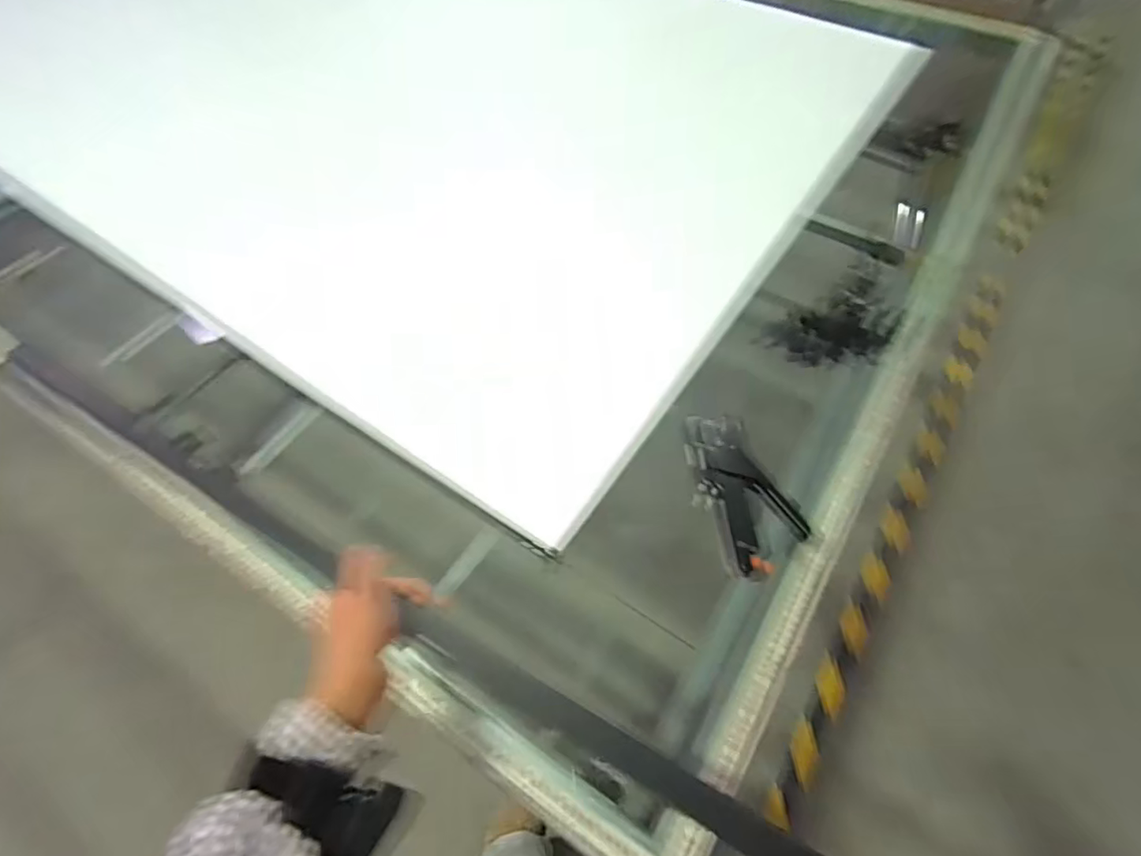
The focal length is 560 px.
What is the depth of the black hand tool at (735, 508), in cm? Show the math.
Opposite edges: (683, 427), (773, 568)
Actual size across the view ≈ 17.7 cm
Apparent size = sqrt((773 - 683)^2 + (568 - 427)^2) = 167 px
Distance from the camera = focal length * actual size / apparent size = 560 * 17.7 / 167 = 59.4 cm
